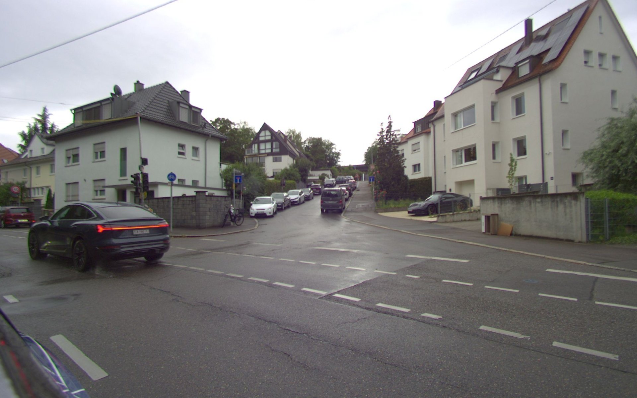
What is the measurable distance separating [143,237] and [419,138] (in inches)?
1672

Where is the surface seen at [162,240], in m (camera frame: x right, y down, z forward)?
(-3.32, 0.92, 7.25)

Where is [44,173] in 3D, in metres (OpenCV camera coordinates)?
(-34.89, -3.06, 43.01)

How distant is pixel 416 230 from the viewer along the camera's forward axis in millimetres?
15463

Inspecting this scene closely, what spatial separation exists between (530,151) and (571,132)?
2.44 m

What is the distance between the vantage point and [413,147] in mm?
46293

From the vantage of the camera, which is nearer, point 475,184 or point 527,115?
point 527,115

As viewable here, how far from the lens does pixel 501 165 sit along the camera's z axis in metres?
25.1

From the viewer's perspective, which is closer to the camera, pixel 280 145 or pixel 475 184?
pixel 475 184

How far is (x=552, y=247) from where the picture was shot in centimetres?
926

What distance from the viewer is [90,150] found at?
27.4 meters

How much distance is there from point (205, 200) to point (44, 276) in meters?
10.4

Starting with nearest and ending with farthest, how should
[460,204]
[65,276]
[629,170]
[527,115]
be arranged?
[65,276] → [629,170] → [460,204] → [527,115]

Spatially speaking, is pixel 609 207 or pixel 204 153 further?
pixel 204 153

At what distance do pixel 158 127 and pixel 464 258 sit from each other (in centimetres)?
2462

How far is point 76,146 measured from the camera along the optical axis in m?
28.7

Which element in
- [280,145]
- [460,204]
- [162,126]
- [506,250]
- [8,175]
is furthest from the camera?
[280,145]

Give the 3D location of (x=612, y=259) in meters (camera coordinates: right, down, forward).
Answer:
(6.54, 1.30, 7.23)

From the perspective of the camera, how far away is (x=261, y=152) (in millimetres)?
70292

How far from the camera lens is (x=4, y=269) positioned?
7977 millimetres

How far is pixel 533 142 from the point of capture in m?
22.6

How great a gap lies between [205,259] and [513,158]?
19991mm

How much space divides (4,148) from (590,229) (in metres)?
78.4
